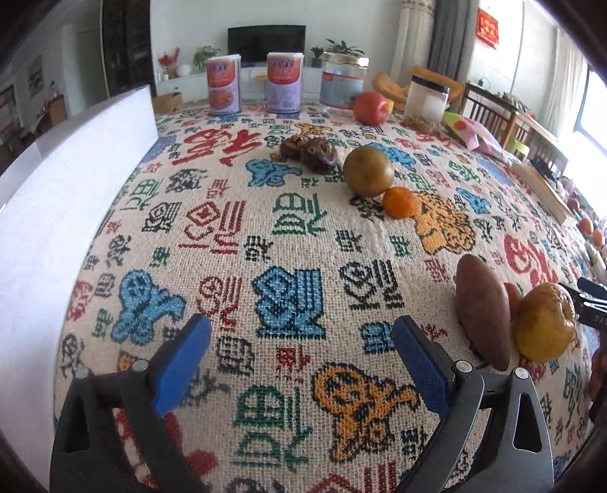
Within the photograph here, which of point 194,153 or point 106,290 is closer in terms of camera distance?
point 106,290

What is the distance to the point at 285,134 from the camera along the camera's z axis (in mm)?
306

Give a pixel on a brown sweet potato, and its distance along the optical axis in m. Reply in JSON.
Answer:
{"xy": [484, 311], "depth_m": 0.108}

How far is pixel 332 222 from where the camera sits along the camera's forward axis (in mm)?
189

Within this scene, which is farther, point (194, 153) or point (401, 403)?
point (194, 153)

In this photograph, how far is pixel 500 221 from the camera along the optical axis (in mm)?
202

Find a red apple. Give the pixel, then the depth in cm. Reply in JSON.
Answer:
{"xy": [370, 108], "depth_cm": 33.1}

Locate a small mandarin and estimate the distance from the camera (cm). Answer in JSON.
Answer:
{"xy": [398, 203], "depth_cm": 18.6}

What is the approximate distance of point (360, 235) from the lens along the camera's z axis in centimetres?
17.9

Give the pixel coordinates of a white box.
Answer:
(57,190)

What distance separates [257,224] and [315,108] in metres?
0.353

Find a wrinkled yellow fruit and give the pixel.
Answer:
[544,322]

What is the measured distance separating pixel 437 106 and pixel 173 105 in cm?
263.7

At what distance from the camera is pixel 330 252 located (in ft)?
0.548

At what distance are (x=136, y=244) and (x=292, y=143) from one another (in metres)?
0.186

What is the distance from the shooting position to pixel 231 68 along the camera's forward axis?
0.303 meters

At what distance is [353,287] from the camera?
0.490 ft

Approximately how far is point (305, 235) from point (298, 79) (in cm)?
32.1

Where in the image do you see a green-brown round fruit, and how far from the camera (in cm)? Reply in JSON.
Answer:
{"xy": [368, 171], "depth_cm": 18.4}

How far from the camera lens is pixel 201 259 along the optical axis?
15.6 centimetres

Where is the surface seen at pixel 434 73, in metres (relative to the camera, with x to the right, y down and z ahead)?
(1.301, -1.717, 1.496)

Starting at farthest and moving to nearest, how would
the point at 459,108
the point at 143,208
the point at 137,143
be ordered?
1. the point at 459,108
2. the point at 137,143
3. the point at 143,208

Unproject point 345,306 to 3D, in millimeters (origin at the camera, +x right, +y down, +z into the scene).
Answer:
(28, 35, 140)
